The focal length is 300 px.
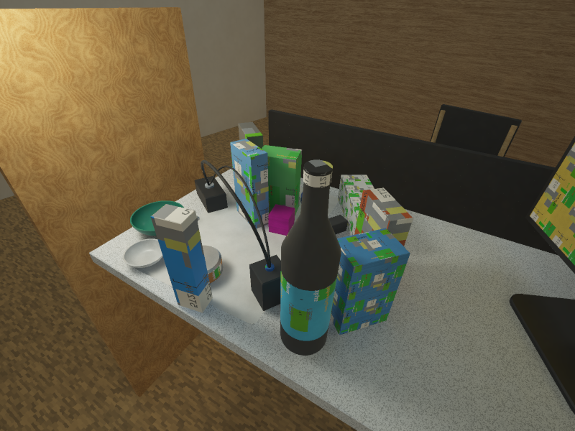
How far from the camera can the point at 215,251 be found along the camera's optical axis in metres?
0.587

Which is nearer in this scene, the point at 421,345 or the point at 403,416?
the point at 403,416

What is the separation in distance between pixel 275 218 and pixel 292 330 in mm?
289

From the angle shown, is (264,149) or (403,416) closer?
(403,416)

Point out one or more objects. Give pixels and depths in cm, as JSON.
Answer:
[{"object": "box", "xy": [254, 177], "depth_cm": 62.5}, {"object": "block", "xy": [281, 219], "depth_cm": 66.2}, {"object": "bottle", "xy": [309, 266], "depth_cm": 34.6}]

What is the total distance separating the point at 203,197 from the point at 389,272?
1.640 ft

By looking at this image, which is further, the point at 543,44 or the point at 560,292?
the point at 543,44

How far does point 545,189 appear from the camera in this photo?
585 mm

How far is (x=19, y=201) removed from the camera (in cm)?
67.2

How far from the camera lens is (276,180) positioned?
2.255 feet

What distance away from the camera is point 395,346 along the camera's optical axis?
1.544 feet

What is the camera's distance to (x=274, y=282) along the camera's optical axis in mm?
488

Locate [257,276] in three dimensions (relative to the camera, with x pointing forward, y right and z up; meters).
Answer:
(0.491, -0.049, -0.100)

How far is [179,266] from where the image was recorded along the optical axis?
1.497 ft

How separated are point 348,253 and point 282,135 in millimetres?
747

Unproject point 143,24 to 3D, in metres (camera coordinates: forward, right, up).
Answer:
(0.771, -0.373, 0.496)

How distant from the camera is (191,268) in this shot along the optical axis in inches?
17.67

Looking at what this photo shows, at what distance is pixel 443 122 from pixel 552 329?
164.6cm
